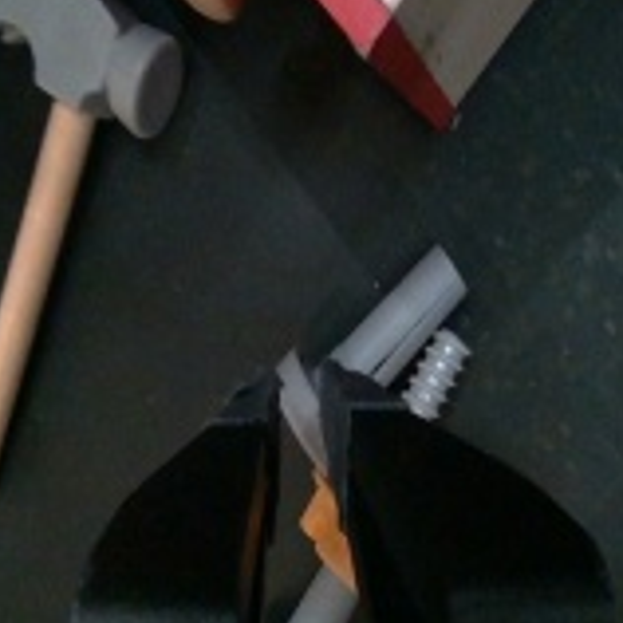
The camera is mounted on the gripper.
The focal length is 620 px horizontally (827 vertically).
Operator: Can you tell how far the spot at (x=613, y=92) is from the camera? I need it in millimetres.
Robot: Looks like 178 mm.
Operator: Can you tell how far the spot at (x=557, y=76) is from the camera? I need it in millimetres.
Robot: Looks like 182 mm.
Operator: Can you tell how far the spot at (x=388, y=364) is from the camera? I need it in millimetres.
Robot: Looks like 184 mm.
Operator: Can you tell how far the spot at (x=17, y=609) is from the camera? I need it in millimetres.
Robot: Looks like 246 mm.
